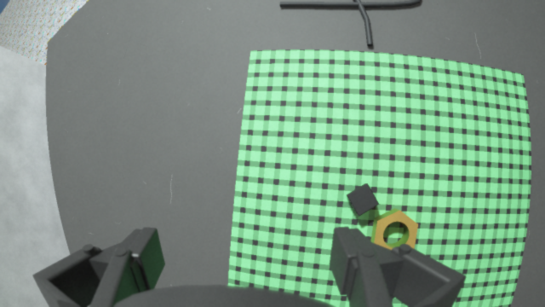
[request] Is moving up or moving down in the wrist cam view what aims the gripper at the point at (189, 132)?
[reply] up
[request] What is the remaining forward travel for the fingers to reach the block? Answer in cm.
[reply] 10.7
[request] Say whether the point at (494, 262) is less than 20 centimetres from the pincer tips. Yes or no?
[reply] No.
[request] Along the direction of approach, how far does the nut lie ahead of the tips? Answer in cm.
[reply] 9.4
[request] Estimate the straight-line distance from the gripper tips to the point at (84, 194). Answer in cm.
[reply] 34.5
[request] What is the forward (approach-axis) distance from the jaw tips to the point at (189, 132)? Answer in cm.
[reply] 20.0
